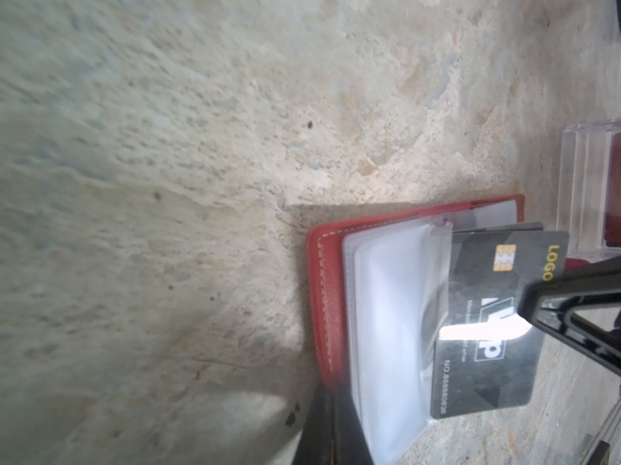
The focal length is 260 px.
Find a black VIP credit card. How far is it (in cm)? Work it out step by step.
Pixel: (489, 344)
Edges: (482, 411), (511, 230)
Apparent size = √((511 − 482)² + (411 − 230)²) = 183 px
True size ≈ 9.0 cm
Distance = focal length × true size ÷ apparent size = 260 × 9.0 ÷ 183 = 12.8 cm
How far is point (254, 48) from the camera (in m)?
0.07
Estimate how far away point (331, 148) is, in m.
0.09
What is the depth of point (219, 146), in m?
0.07
